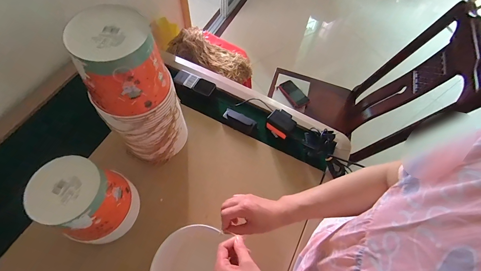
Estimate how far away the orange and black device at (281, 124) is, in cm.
72.6
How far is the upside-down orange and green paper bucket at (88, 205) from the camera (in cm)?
54.7
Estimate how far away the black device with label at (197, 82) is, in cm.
77.5
